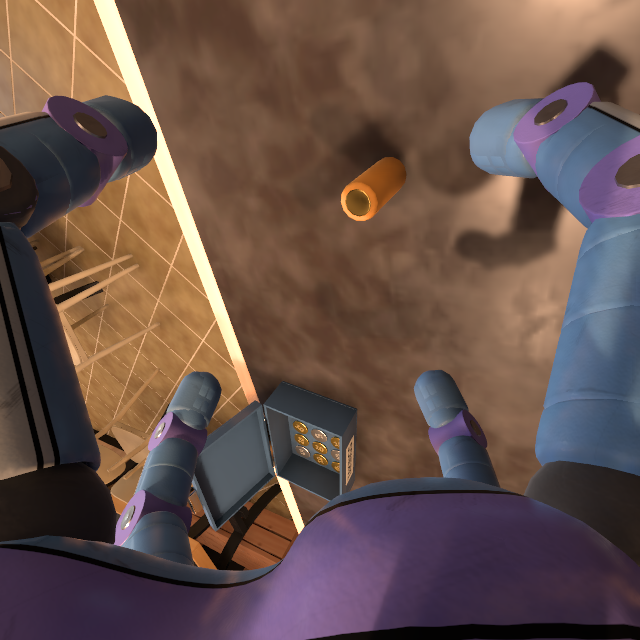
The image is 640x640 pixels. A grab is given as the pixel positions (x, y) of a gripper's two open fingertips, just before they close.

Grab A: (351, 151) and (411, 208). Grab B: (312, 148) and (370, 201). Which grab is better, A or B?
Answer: A

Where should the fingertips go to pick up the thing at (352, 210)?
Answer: [[354, 157], [398, 213]]

